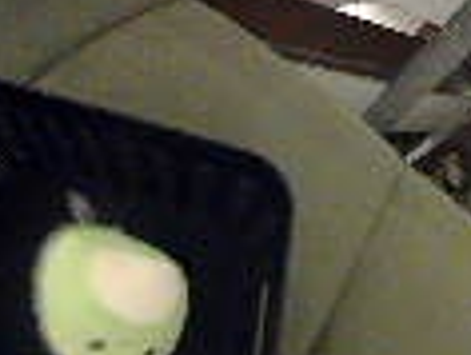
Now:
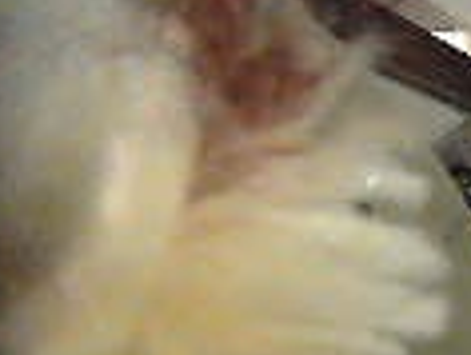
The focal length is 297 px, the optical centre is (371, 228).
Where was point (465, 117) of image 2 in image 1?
[385, 85]
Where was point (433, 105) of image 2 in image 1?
[351, 80]
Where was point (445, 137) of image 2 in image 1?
[371, 108]
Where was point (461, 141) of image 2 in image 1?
[388, 109]
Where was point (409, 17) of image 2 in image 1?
out of view
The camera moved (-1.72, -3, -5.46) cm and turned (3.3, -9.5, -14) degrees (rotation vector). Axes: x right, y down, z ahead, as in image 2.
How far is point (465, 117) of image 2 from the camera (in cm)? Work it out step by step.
Match in image 1: (385, 85)
Lens distortion: too large to triangulate
Depth by eye ≈ 517.3 cm
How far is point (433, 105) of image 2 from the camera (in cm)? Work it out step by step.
Match in image 1: (351, 80)
Lens distortion: too large to triangulate
Depth by eye ≈ 490.6 cm
